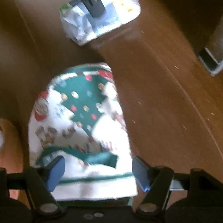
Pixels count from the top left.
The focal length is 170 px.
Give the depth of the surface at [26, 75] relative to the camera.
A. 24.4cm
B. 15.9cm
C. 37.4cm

A

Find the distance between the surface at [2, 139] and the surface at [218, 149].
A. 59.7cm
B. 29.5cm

B

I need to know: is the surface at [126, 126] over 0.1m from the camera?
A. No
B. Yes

B

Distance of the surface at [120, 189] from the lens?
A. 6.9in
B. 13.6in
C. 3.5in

A

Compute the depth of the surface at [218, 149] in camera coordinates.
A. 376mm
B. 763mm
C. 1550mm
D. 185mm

D

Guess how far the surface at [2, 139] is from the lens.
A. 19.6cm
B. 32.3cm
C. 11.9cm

A

